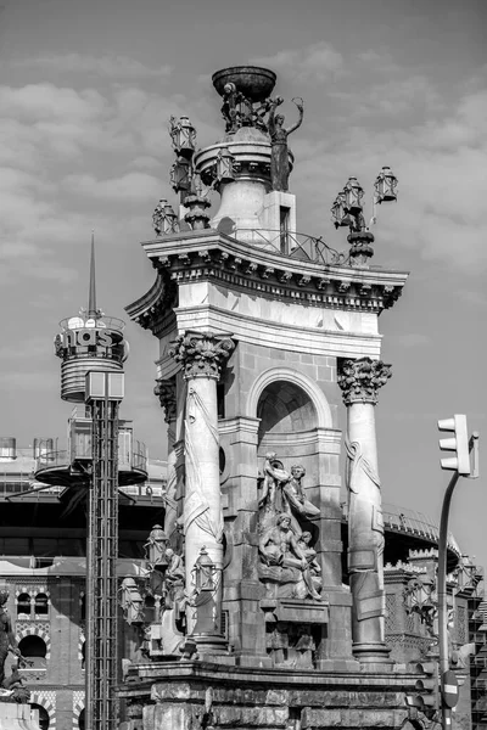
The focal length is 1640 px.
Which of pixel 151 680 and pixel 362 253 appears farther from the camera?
pixel 362 253

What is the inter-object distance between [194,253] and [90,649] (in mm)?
22032

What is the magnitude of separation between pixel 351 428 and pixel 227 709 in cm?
1013

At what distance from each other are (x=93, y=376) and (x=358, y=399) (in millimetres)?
18115

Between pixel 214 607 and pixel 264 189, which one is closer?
pixel 214 607

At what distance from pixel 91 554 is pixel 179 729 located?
22.5 metres

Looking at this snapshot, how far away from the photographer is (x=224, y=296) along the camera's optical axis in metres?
46.2

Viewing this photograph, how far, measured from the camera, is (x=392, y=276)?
162 ft

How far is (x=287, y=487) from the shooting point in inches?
1847

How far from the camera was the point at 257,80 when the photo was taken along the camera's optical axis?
51062 millimetres

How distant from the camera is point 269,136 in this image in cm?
5109

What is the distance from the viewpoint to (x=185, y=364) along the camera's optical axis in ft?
148

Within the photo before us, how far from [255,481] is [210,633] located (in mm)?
5221

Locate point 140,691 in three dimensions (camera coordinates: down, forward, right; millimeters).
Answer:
(8550, 42906, -2691)

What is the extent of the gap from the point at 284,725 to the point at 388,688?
149 inches

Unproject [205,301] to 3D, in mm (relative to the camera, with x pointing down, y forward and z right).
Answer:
(-1775, 45562, -1065)

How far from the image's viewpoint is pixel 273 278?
4741 cm

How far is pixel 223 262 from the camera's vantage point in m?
45.6

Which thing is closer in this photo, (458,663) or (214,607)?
(214,607)

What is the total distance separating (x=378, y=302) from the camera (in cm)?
4972

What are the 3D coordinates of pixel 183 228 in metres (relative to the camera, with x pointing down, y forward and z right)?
(-4.18, 50.09, -1.84)
